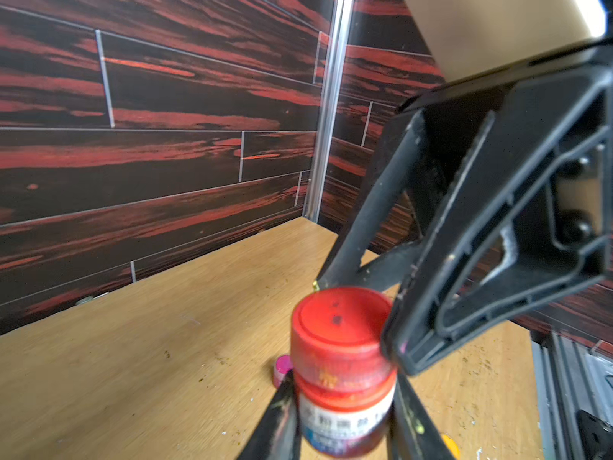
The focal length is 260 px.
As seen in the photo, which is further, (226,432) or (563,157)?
(226,432)

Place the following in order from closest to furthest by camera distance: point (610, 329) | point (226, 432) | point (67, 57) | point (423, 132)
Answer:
point (423, 132), point (226, 432), point (67, 57), point (610, 329)

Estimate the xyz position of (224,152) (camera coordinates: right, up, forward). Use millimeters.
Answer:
(-164, 150, 563)

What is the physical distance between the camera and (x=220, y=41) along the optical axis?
0.47 m

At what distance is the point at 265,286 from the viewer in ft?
1.81

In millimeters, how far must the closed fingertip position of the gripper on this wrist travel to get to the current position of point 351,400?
30

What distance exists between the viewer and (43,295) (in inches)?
17.02

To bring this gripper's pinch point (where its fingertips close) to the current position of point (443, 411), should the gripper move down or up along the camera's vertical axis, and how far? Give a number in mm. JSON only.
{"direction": "down", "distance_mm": 209}

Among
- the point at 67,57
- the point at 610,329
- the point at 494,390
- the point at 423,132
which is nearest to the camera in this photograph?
the point at 423,132

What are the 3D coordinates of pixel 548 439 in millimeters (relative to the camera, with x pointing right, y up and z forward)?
(376, -305, 349)

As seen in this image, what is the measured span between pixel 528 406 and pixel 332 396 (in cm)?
53.6

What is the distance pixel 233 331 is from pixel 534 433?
0.49 m

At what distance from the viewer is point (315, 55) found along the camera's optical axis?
2.126ft

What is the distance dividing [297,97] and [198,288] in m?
0.48

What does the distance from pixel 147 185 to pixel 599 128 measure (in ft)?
1.77

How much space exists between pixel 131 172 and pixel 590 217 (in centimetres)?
52.9

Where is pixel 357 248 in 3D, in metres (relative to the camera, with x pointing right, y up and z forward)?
(0.022, -0.007, 0.103)

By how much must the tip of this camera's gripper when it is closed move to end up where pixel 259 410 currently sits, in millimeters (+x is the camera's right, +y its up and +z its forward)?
(-72, -171, 253)

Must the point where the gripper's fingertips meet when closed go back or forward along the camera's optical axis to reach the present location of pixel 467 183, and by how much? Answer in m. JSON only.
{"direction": "back", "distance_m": 0.021}

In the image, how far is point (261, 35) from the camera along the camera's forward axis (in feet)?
1.71

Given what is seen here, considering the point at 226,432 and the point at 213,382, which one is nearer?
the point at 226,432

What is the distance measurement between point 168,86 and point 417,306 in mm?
498

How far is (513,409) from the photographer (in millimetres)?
375

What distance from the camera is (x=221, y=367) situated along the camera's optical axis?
1.290 ft

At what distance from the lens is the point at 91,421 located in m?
0.32

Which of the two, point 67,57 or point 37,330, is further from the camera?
point 37,330

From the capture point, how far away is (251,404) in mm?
352
